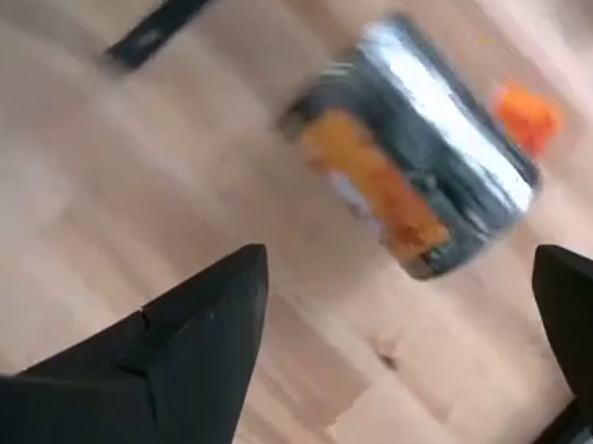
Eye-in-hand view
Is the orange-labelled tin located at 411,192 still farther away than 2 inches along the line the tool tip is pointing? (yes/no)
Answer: Yes
